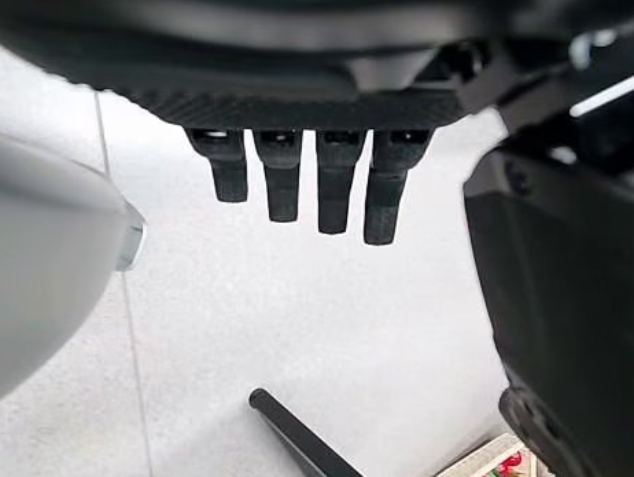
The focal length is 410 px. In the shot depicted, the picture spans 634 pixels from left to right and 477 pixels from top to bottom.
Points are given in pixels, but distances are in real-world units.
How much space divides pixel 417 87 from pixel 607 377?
0.057 metres

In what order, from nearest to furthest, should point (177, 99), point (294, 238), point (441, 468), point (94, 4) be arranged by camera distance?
point (94, 4) → point (177, 99) → point (294, 238) → point (441, 468)

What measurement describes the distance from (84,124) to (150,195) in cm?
10.4

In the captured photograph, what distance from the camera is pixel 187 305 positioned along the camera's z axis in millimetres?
563

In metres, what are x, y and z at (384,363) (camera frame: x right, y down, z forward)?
(0.141, 0.260, 0.857)

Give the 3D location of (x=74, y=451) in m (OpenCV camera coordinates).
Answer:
(-0.302, 0.265, 0.493)

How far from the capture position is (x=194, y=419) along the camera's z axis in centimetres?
59.1

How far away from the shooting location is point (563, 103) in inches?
2.50

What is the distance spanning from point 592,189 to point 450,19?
0.031 meters

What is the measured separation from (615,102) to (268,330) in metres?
0.631

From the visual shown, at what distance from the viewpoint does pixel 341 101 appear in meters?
0.080

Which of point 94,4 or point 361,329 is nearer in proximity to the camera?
point 94,4

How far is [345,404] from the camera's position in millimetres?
796

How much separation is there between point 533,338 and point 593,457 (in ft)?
0.078

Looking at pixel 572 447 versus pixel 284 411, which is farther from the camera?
pixel 284 411

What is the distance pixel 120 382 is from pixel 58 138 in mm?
304

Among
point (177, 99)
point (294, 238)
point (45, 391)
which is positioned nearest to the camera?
point (177, 99)

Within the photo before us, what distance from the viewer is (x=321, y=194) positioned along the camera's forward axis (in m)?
0.166

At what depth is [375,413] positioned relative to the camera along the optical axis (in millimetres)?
858

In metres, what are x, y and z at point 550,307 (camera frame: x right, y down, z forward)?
(0.040, 0.012, 0.072)

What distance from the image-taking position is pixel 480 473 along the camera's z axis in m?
1.071

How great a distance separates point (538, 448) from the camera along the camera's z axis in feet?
0.305

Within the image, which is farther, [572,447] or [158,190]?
[158,190]
